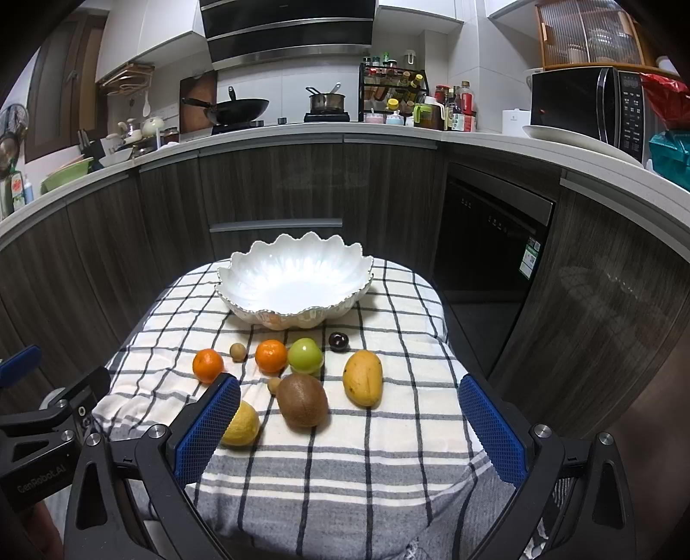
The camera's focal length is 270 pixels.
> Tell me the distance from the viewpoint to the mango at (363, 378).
0.307 meters
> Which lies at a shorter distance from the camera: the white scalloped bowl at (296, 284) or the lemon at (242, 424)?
The lemon
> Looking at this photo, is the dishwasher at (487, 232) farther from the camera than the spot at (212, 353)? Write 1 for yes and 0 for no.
1
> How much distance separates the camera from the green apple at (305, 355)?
0.330 meters
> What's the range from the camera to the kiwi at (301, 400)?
0.262 meters
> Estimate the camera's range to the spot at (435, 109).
0.953 meters
